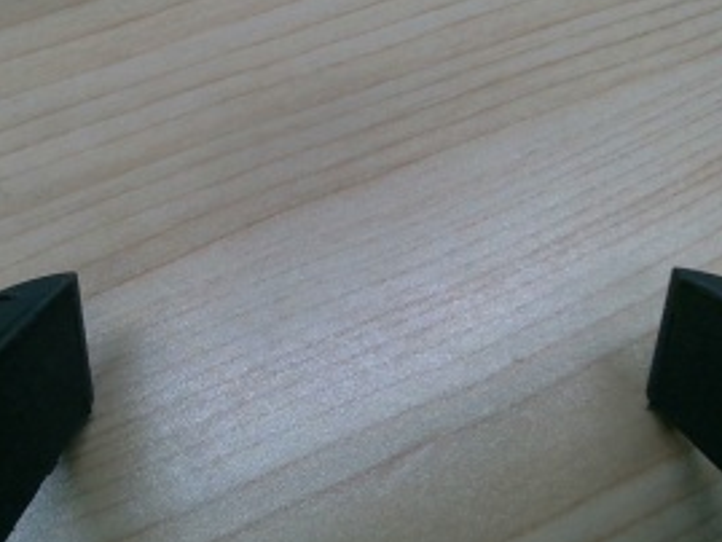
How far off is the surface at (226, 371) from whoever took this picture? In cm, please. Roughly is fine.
~10 centimetres

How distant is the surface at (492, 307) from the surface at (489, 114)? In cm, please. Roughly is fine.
~4 centimetres

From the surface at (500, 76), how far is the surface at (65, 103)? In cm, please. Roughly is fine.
~9 centimetres

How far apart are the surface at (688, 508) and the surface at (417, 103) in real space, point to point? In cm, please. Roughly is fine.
~9 centimetres

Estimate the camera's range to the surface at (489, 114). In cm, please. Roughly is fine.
~12 centimetres

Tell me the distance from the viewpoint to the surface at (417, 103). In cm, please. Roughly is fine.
~12 centimetres

